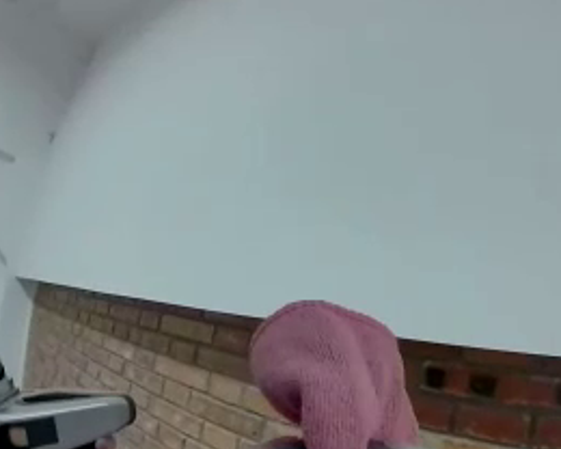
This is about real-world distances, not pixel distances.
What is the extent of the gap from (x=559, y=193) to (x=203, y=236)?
0.606 m

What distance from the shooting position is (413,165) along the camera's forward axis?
438mm

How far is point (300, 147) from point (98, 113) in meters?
1.420

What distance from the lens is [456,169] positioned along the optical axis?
395mm

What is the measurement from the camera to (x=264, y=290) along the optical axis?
52.0cm

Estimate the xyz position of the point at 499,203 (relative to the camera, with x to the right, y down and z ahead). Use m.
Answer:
(0.263, -0.034, 0.344)

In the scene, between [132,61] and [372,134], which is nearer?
[372,134]

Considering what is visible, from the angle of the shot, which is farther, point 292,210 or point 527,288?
point 292,210

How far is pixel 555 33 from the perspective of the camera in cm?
37.1

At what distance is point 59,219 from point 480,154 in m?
1.654

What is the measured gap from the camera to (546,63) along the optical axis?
1.197ft

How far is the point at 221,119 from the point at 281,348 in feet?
2.457

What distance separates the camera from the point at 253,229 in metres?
0.584

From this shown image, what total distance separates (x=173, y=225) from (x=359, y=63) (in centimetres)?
51.8

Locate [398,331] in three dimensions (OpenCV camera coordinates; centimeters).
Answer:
(14.3, 13.0, 36.6)

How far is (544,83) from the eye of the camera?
358 millimetres

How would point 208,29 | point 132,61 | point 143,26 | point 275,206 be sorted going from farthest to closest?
1. point 143,26
2. point 132,61
3. point 208,29
4. point 275,206

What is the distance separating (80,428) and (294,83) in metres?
0.667

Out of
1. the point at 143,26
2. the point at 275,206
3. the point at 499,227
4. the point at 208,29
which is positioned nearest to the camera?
the point at 499,227

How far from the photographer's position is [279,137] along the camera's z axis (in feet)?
2.079

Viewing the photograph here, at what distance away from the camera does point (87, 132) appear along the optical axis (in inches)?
61.90

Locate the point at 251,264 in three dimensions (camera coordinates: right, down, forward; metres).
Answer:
(-0.051, 0.067, 0.559)

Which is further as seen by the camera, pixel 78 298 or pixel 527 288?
pixel 78 298
